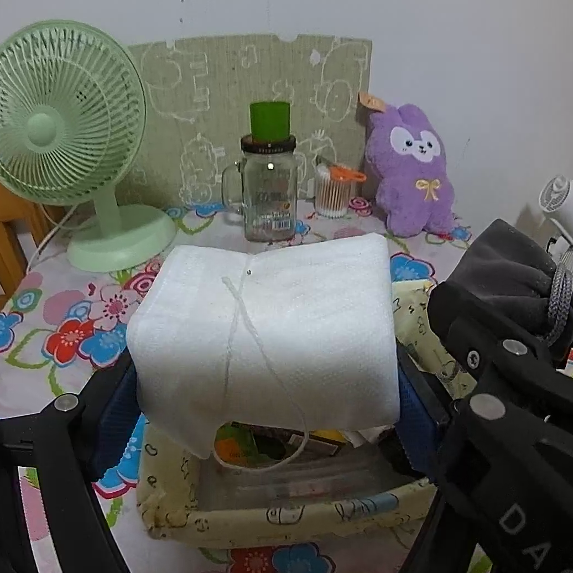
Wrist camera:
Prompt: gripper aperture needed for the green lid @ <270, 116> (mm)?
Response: Around 49 millimeters, I'd say.

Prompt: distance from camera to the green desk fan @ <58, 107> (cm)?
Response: I'd say 26.8 centimeters.

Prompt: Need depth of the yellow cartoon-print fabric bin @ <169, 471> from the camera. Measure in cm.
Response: Around 13.8 centimeters.

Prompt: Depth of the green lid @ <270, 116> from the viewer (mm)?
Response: Estimated at 396 millimeters.

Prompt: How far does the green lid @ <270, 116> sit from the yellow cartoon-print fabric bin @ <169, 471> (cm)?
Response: 37.7 centimeters

